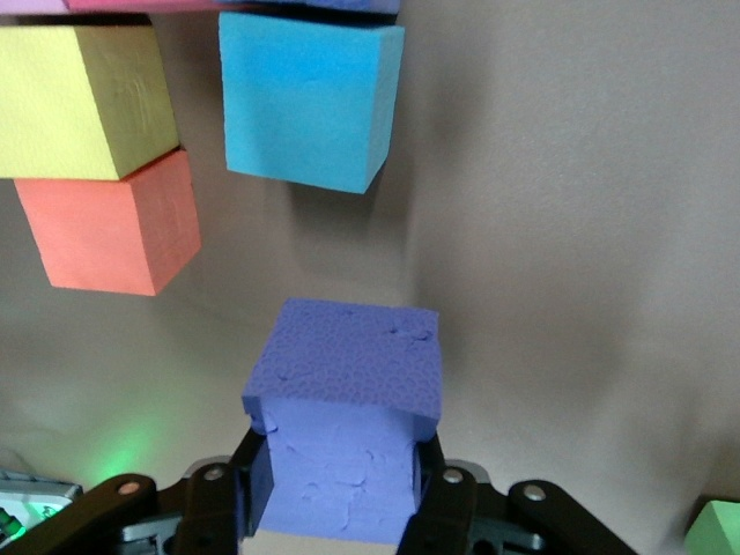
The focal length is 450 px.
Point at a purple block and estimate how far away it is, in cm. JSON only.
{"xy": [342, 392], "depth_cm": 13.4}
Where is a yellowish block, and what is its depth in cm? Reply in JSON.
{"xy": [86, 109], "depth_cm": 18.4}
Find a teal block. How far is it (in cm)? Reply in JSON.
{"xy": [309, 86], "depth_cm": 16.7}
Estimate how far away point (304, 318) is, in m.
0.167
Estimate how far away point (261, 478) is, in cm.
13.6
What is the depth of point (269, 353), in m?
0.149
